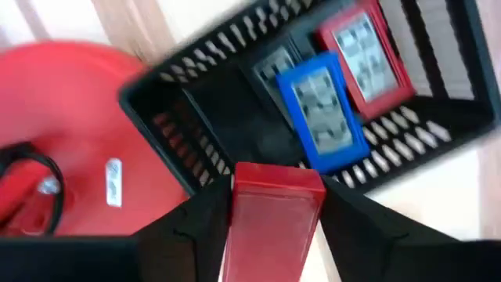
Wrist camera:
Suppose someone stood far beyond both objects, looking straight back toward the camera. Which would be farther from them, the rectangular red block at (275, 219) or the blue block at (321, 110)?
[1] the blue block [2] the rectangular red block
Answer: 2
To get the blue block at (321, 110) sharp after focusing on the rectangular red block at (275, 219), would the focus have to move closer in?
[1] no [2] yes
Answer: 1
